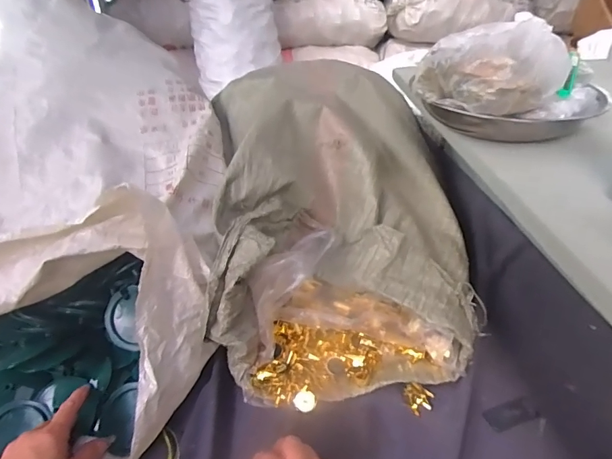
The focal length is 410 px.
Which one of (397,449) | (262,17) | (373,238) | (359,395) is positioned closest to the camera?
(397,449)

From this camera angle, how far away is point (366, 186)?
0.60 metres

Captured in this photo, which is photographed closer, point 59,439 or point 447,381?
point 59,439

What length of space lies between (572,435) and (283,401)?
30.8 centimetres

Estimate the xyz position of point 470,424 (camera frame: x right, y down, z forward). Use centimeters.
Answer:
(17.5, 20.8, 45.3)

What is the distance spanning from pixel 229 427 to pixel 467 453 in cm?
24.8

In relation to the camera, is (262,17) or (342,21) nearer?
(262,17)

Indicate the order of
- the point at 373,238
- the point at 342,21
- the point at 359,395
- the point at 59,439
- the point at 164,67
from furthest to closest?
the point at 342,21 > the point at 164,67 > the point at 373,238 > the point at 359,395 > the point at 59,439

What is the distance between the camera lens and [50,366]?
457 millimetres

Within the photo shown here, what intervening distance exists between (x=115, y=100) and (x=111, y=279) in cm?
38.6

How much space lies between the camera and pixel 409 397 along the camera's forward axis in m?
0.47

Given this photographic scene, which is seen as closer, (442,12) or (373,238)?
(373,238)

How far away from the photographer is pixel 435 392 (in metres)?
0.49

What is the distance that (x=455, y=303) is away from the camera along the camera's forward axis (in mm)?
521

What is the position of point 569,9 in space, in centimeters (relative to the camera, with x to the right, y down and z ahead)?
(141.9, -118.7, 233.4)

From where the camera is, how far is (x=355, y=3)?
7.724ft

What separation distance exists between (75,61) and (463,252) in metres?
0.77

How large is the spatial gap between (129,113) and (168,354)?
499 mm

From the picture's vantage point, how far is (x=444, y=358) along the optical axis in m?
0.49

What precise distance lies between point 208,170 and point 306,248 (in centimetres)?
22.7

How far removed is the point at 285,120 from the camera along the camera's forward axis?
1.969 feet

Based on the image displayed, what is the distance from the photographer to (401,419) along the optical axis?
467mm

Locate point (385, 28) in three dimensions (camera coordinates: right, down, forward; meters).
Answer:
(0.469, -1.202, 2.492)
